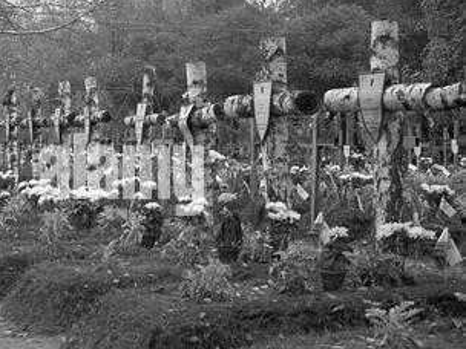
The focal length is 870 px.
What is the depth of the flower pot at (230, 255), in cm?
671.1
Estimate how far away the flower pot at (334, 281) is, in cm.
563.7
